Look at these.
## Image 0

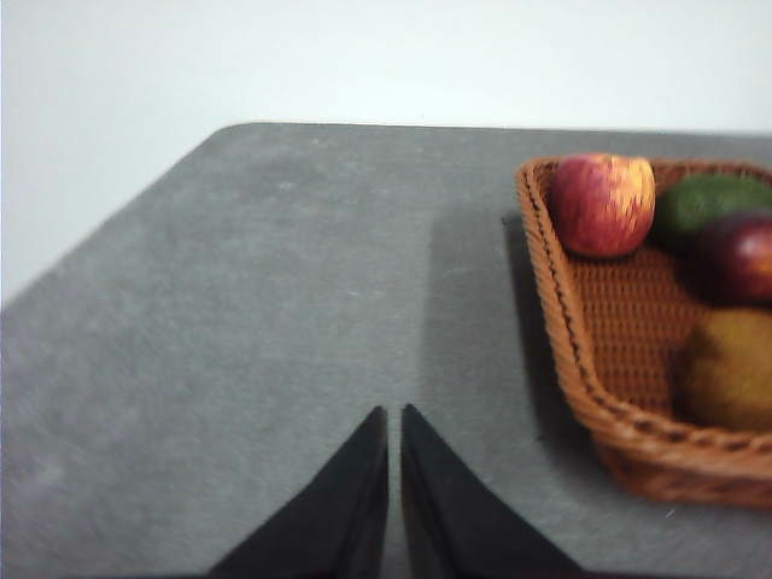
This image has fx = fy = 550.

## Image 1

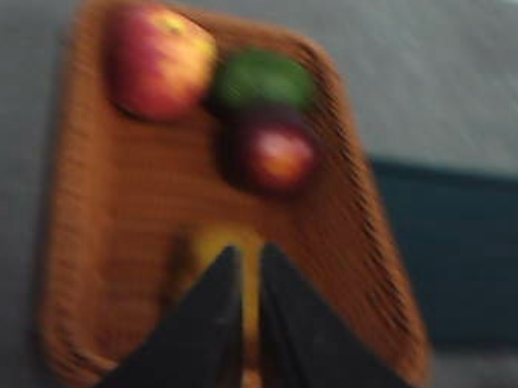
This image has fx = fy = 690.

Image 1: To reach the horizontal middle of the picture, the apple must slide right.
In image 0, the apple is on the right.
